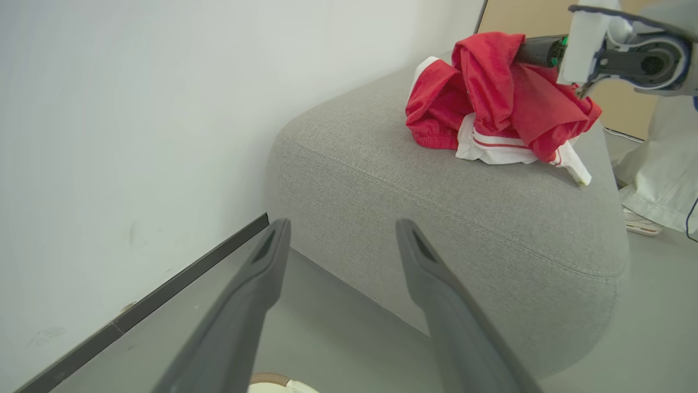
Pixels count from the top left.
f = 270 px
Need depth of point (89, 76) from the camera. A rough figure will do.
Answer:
about 32 centimeters
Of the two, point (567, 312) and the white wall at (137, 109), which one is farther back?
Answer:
the white wall at (137, 109)
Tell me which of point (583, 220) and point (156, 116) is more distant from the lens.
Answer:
point (156, 116)
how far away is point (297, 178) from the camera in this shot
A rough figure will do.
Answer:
about 45 centimeters
